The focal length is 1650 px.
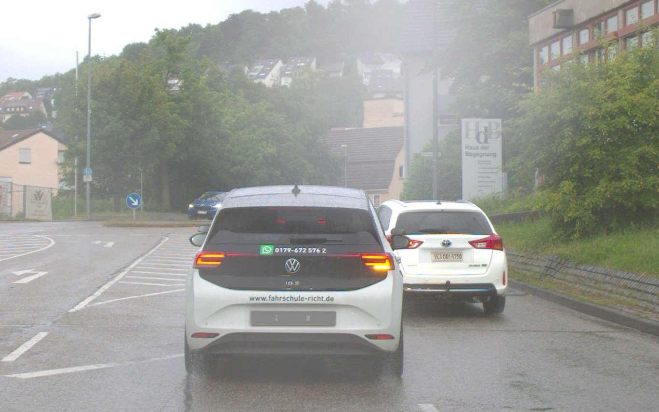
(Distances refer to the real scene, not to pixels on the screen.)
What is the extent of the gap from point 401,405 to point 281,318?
114 cm

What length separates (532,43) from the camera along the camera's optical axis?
54595mm

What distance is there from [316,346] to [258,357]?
1.51ft

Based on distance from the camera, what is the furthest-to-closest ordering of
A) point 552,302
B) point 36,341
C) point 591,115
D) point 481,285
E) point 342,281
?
1. point 591,115
2. point 552,302
3. point 481,285
4. point 36,341
5. point 342,281

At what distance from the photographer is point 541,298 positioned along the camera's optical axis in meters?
24.3

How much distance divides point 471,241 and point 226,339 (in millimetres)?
7977

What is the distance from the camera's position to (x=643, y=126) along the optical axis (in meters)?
27.4

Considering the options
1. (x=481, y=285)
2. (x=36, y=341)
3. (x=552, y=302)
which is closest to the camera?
(x=36, y=341)

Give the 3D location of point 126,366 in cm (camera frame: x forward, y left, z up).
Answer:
(1397, 172, -135)

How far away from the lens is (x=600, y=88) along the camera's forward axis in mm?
27490

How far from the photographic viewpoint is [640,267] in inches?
884

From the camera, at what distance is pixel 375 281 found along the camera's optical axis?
12407 millimetres

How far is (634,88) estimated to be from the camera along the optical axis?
27.5 m

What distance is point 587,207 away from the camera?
91.6 ft

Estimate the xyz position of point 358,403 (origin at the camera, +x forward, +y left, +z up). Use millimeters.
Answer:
(12121, -211, -1439)

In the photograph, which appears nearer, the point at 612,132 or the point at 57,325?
the point at 57,325

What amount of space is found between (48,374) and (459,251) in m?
7.63

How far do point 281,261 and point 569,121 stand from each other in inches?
637

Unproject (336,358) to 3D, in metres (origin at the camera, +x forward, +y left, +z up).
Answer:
(12.37, -0.06, -1.13)

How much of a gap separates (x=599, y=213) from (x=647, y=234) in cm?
120

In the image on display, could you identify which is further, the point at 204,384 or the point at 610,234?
the point at 610,234

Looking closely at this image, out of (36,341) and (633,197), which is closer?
(36,341)

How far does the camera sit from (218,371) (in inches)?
490
